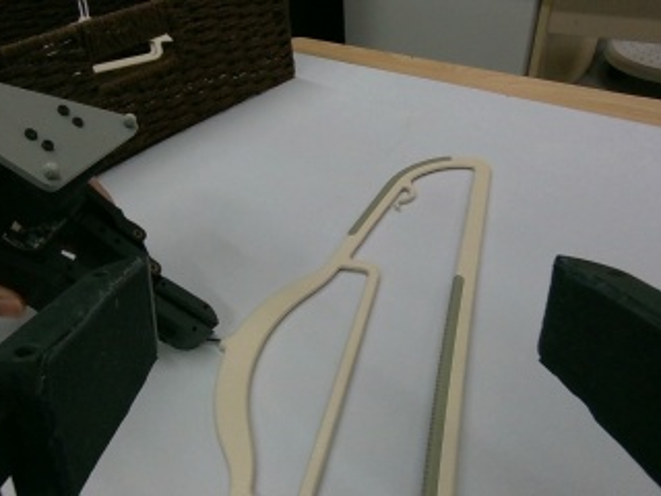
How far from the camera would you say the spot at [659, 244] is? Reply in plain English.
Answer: Depth: 10.8 inches.
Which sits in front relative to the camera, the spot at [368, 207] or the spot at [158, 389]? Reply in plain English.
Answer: Looks like the spot at [158, 389].
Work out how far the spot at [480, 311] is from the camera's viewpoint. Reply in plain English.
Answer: 9.9 inches.
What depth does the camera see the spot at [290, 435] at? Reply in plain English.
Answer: The depth is 8.2 inches.
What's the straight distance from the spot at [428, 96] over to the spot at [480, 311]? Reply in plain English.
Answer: Looks like 11.0 inches.
